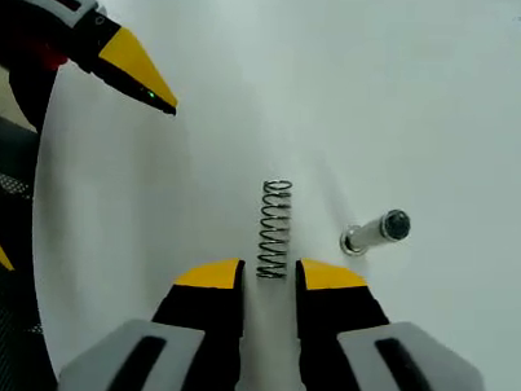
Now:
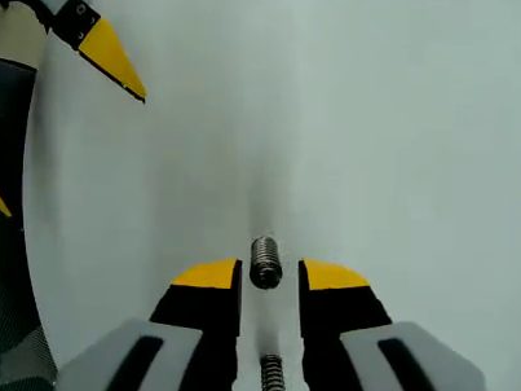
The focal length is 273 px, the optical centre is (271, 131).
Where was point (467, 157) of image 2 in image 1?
[491, 104]
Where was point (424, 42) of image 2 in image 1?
[410, 24]
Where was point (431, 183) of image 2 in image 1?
[473, 135]
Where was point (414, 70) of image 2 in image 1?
[413, 47]
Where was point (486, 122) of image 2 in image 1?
[491, 72]
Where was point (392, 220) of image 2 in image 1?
[458, 180]
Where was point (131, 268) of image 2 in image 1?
hidden
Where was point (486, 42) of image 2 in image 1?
[459, 12]
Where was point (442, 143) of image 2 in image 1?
[465, 98]
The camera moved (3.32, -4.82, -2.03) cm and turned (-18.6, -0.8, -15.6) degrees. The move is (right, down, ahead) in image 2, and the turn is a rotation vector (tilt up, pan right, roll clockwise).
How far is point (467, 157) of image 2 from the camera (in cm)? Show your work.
Match in image 1: (491, 104)
Lens distortion: too large to triangulate
Estimated depth ≈ 18.7 cm
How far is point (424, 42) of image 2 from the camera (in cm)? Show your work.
Match in image 1: (410, 24)
Lens distortion: too large to triangulate
Estimated depth ≈ 20.1 cm
